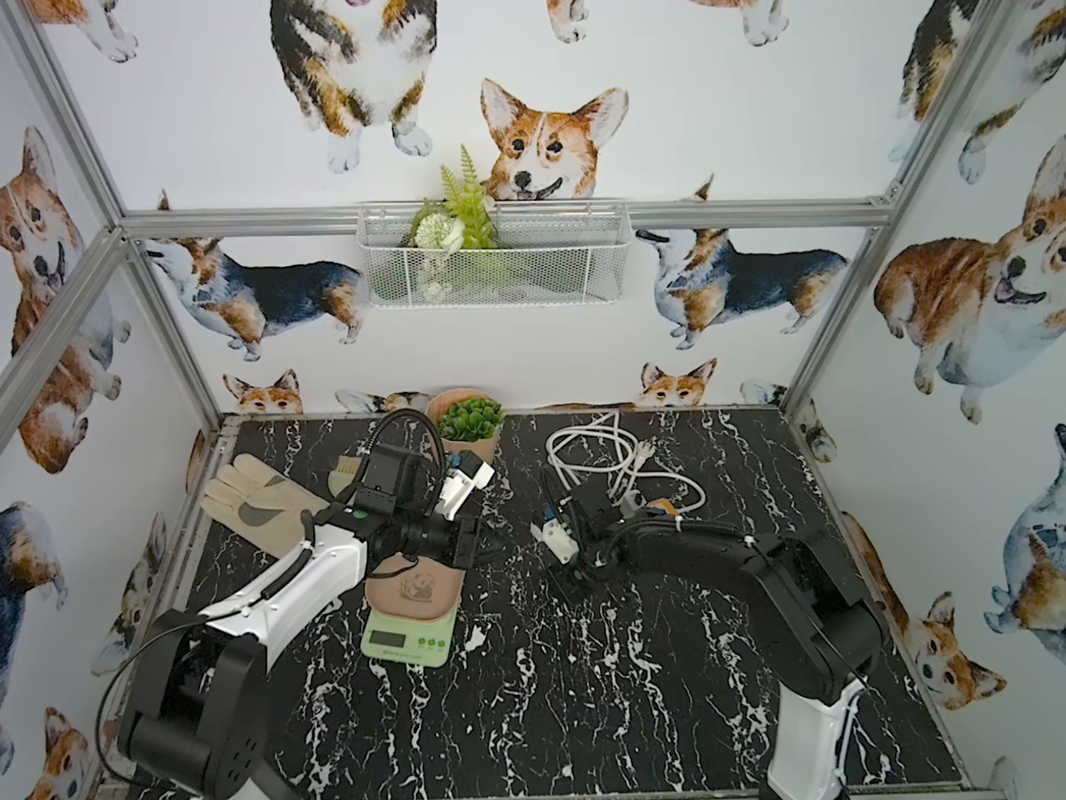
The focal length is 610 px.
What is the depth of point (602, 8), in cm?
76.4
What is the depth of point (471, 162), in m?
0.801
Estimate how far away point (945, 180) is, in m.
0.871
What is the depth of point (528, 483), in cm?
113.4
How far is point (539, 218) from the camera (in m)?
0.925
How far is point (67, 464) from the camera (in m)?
0.819
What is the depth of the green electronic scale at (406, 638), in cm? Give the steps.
Real span ~ 13.8 cm
Edge pixels: (361, 636), (452, 640)
Span in pixels = sqrt((452 - 361)**2 + (640 - 636)**2) = 91 px
Depth = focal length * real span / span in pixels = 610 * 13.8 / 91 = 92.5 cm
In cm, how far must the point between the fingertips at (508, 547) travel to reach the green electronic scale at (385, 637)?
25.5
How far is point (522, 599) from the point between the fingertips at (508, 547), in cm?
18.7
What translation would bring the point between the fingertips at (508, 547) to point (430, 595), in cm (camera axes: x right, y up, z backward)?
-11.5, -9.1, -12.4
